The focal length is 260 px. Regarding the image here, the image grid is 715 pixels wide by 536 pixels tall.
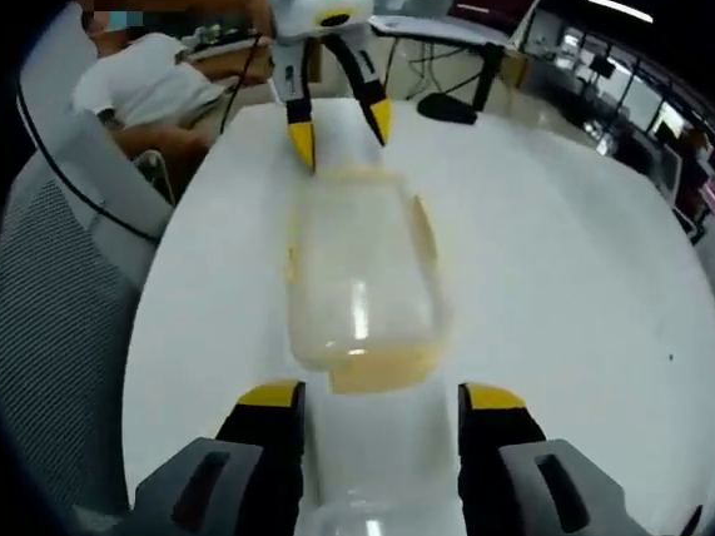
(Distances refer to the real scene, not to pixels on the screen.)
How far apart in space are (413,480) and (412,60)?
940mm

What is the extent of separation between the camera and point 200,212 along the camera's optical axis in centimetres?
23.0

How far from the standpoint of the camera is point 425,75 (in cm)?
68.8

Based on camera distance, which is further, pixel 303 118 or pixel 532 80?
pixel 532 80

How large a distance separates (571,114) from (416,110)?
486.0 centimetres

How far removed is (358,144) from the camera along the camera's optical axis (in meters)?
0.294

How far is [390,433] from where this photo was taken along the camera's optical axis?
13.4 centimetres

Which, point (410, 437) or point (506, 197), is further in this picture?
point (506, 197)

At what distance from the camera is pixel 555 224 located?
0.776 feet

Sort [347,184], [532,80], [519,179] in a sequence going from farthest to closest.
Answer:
1. [532,80]
2. [519,179]
3. [347,184]

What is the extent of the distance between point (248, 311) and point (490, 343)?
0.172m

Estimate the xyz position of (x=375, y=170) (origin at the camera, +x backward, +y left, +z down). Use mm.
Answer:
(-264, -17, -101)

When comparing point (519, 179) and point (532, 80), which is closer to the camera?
point (519, 179)

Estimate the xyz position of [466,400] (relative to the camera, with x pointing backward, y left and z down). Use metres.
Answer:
(-0.088, -0.042, 0.052)

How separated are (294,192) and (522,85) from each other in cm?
478.4

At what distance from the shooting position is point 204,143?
0.478m

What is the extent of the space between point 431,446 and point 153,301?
236mm

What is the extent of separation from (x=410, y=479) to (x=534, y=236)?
241 mm

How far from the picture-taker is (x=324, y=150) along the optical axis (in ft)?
0.937

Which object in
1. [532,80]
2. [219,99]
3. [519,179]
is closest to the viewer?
[519,179]

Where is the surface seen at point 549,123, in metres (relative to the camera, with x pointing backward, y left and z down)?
(-2.303, -2.352, -1.832)

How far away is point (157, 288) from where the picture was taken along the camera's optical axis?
0.597ft

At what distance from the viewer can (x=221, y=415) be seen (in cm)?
13.5
